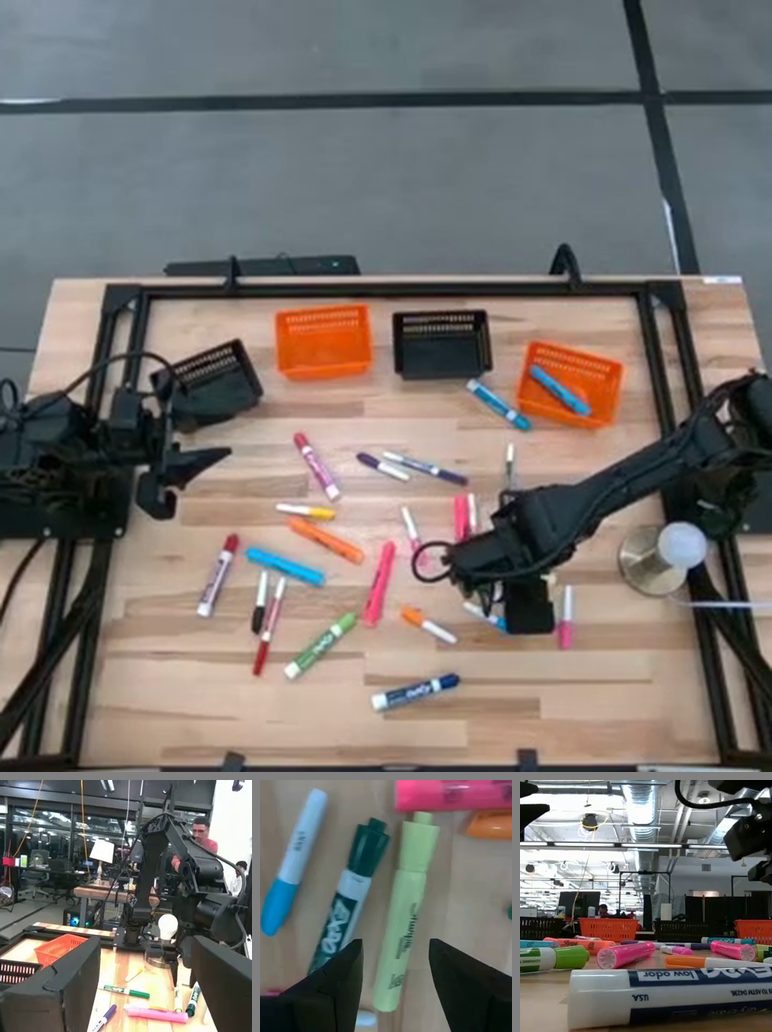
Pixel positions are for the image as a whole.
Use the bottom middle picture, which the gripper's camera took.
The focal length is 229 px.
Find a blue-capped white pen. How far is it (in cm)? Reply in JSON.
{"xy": [293, 871], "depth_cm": 12.5}
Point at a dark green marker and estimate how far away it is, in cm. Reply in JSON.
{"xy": [349, 913], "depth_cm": 12.6}
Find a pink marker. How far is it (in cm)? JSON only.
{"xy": [493, 794], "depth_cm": 10.2}
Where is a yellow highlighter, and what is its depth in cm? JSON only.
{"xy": [405, 913], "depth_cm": 12.4}
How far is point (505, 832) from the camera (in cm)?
11.3
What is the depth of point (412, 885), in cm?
11.9
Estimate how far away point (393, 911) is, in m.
0.126
